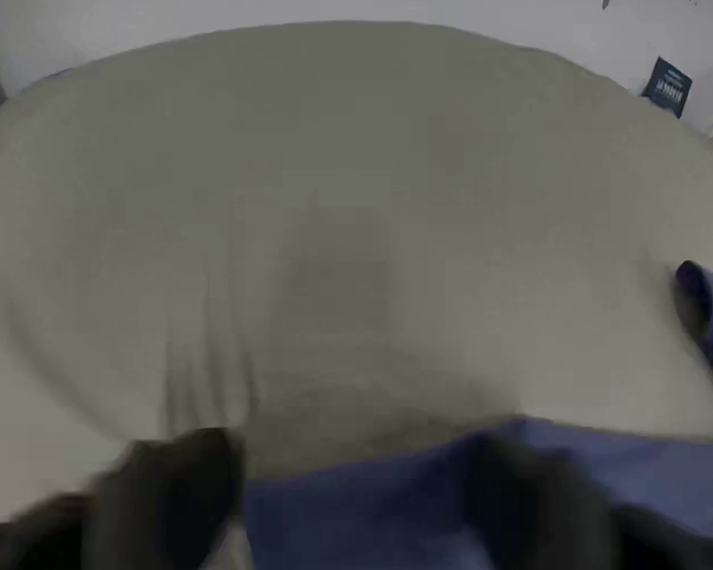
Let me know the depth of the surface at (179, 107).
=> approx. 27.2 centimetres
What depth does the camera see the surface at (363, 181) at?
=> approx. 19.7 centimetres
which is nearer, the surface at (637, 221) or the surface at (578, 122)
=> the surface at (637, 221)
